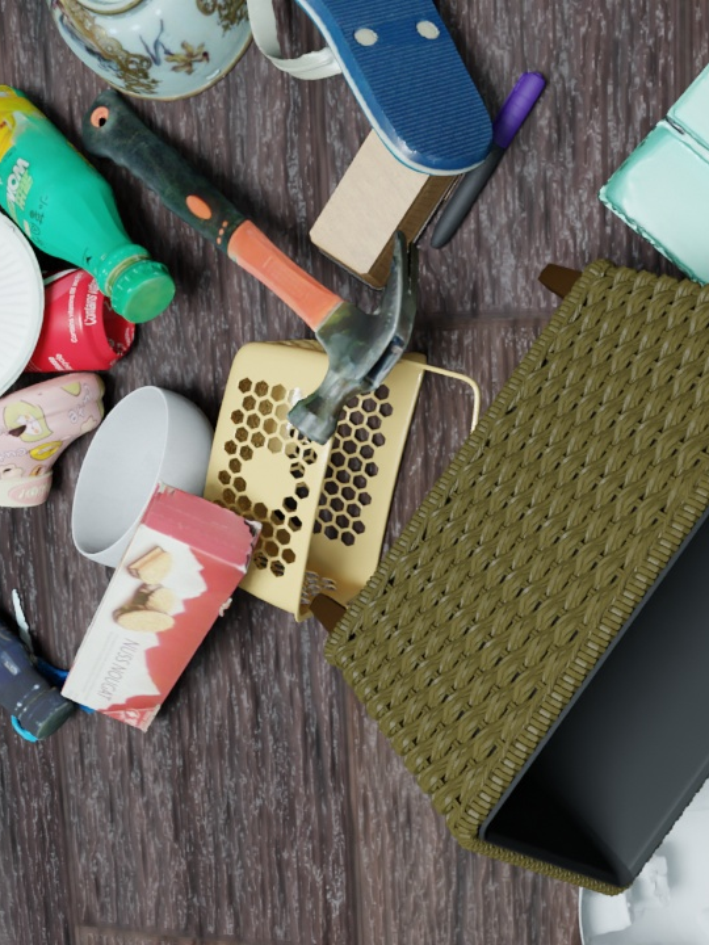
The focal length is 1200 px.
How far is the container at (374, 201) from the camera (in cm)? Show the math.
Opposite edges: (445, 176), (376, 289)
True size ≈ 9.0 cm
Size in pixels = √((445 - 376)² + (289 - 176)²) = 132 px
Distance = focal length · true size / size in pixels = 1200 · 9.0 / 132 = 81.8 cm
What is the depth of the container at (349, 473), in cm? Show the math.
Opposite edges: (300, 340), (300, 621)
True size ≈ 19.4 cm
Size in pixels = 621 - 340 = 281 px
Distance = focal length · true size / size in pixels = 1200 · 19.4 / 281 = 82.8 cm
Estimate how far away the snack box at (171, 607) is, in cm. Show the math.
Opposite edges: (213, 502), (106, 716)
True size ≈ 16.8 cm
Size in pixels = √((213 - 106)² + (716 - 502)²) = 239 px
Distance = focal length · true size / size in pixels = 1200 · 16.8 / 239 = 84.4 cm
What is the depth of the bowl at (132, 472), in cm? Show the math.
Opposite edges: (70, 531), (207, 417)
True size ≈ 13.0 cm
Size in pixels = √((207 - 70)² + (531 - 417)²) = 178 px
Distance = focal length · true size / size in pixels = 1200 · 13.0 / 178 = 87.6 cm
